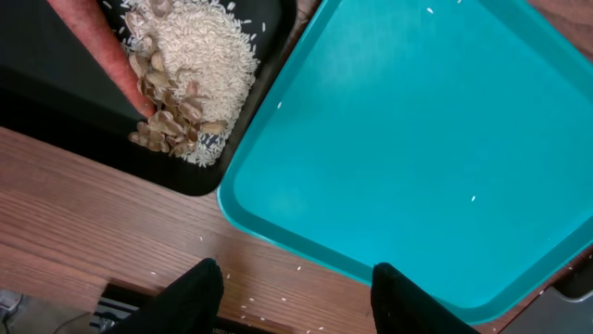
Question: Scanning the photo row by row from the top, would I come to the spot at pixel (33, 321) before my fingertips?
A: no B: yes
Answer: A

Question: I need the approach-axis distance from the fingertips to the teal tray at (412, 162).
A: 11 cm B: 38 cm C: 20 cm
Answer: C

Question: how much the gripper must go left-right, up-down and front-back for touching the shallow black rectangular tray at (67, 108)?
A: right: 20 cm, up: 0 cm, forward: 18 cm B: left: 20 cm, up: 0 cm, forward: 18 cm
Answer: B

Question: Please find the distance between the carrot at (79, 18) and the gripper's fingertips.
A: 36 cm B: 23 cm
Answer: B

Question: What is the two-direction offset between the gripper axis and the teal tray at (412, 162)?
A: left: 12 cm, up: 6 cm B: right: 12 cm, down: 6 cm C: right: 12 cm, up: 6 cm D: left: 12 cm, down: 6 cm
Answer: B

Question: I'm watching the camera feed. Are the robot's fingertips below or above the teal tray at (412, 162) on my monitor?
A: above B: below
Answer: B

